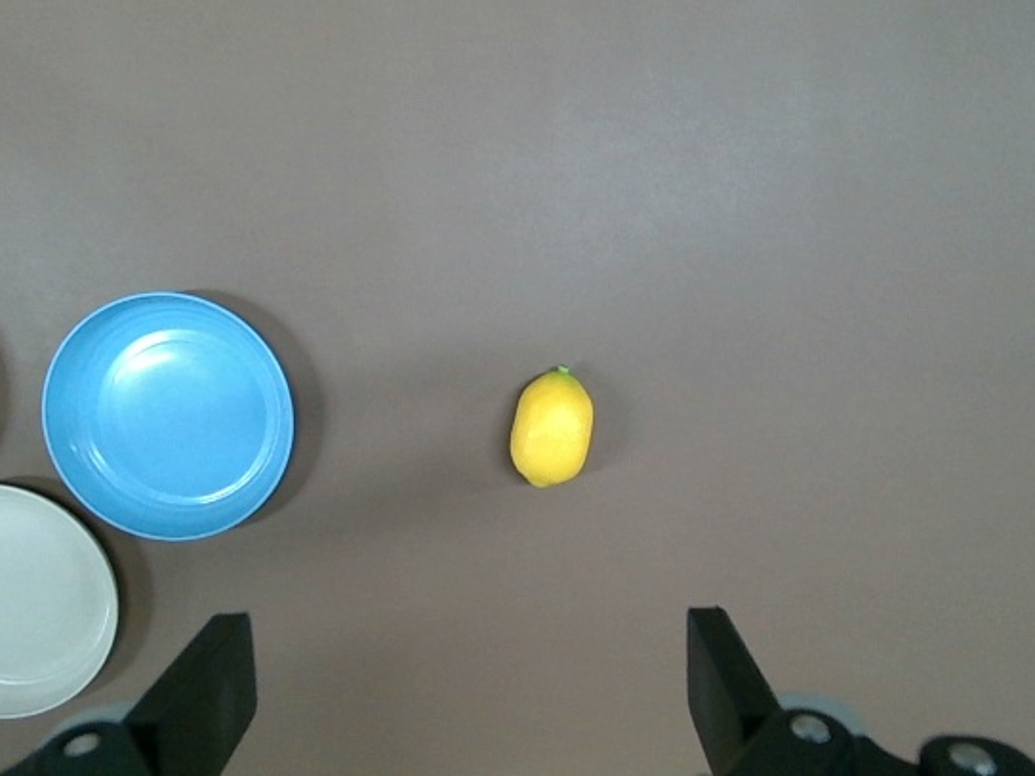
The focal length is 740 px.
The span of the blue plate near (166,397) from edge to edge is 196 millimeters.
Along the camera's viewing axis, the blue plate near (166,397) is 588 millimeters out.
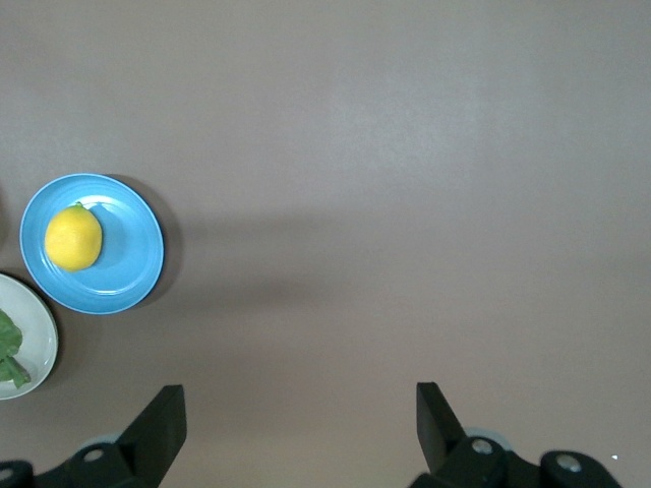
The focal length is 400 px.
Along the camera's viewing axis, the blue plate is 558 millimeters out.
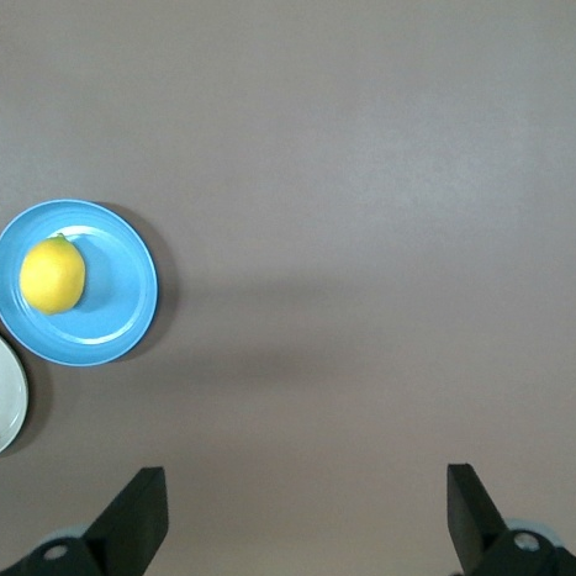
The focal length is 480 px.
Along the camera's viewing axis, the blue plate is 577 millimeters out.
